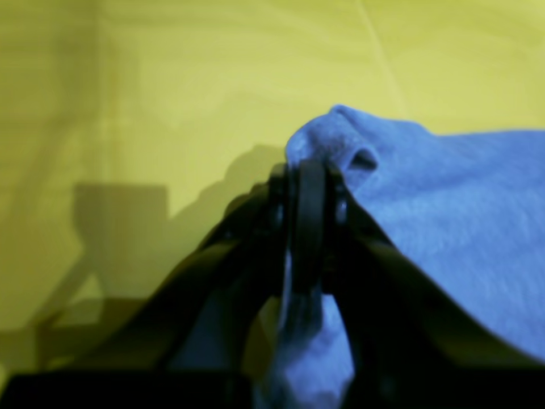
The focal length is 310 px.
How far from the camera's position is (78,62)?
7.78 inches

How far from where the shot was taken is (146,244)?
0.17 metres

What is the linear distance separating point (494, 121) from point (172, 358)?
1.092 ft

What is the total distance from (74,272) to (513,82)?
1.355 ft

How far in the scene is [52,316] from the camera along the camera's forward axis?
14.6cm

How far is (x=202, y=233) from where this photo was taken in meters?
0.17

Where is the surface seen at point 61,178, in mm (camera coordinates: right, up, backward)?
(-108, 13, -168)

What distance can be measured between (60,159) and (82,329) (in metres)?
0.09

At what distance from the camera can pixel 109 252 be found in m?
0.16

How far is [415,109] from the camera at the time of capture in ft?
0.85

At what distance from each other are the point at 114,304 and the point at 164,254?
1.25 inches

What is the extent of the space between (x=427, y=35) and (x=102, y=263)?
34.7 centimetres

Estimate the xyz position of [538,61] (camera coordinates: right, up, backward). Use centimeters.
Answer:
(30.8, 16.6, -33.0)

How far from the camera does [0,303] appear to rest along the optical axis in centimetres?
14.3

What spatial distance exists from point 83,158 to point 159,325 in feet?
0.49

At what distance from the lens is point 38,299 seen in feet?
0.48

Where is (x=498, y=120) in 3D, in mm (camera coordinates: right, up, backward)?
(216, 81, -276)

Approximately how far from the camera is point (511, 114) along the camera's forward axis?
11.17 inches
